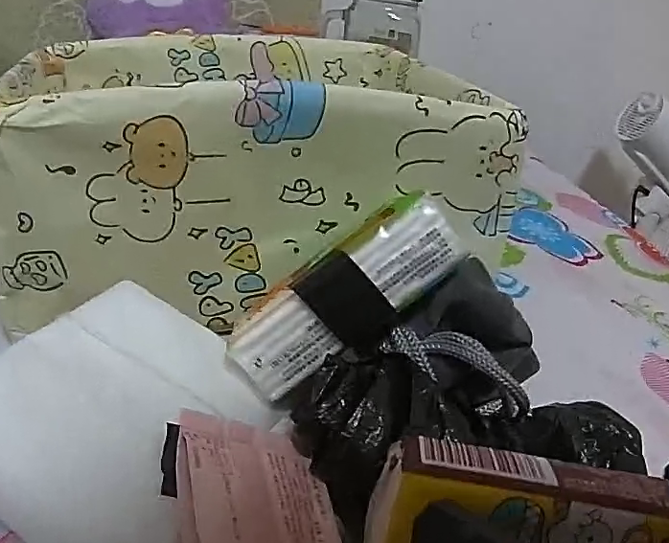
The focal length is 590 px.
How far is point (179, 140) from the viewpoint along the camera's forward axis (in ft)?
0.58

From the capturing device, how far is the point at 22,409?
11.4cm

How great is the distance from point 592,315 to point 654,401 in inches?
2.51

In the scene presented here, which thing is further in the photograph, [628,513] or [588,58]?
[588,58]

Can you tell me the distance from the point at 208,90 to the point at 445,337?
101 mm

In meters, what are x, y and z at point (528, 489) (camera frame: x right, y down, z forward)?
(0.037, 0.037, 0.098)

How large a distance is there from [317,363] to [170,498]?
6.0cm

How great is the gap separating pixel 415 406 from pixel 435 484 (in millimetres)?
51

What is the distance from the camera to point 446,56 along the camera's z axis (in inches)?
28.89

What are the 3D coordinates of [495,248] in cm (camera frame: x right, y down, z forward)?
(6.5, -1.2, 23.6)

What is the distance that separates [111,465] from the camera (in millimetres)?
115

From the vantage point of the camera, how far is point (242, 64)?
31.2cm

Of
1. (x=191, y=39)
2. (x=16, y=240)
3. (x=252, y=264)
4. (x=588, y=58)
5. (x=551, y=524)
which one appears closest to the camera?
(x=551, y=524)

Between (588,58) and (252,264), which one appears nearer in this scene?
(252,264)

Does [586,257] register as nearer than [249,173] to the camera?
No

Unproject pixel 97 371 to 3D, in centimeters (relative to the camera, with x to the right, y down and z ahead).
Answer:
(-5.8, 2.3, 13.5)

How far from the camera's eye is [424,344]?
17.1cm

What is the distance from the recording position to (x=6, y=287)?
0.18 metres

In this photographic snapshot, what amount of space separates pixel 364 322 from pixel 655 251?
34.7cm

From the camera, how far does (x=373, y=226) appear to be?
166 mm

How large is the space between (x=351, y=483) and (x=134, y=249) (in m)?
0.11

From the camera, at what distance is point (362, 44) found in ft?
1.08

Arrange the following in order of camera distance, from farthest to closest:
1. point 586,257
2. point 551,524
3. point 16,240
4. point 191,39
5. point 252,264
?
point 586,257 > point 191,39 > point 252,264 > point 16,240 > point 551,524
